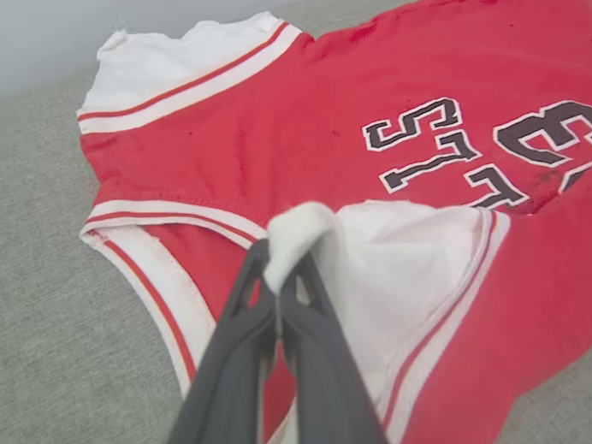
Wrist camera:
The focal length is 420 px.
Input: does the spot at (372, 17) exceed 40 cm in distance from the camera
Answer yes or no.
Output: no
Input: does the spot at (430, 361) exceed 10 cm in distance from the camera
Answer yes or no.
Output: yes
Input: does the spot at (478, 379) exceed 40 cm in distance from the camera
Answer yes or no.
Output: no
Input: does the spot at (46, 251) exceed 10 cm in distance from the camera
Answer yes or no.
Output: yes
Input: does the spot at (553, 97) exceed 10 cm in distance from the camera
Answer yes or no.
Output: yes
Input: does the spot at (264, 172) exceed 40 cm in distance from the camera
Answer yes or no.
Output: no
Input: Roughly how far is the spot at (264, 172) from the spot at (46, 251) in the actual scene?
Output: Between the spot at (264, 172) and the spot at (46, 251), the distance is 12.0 cm.
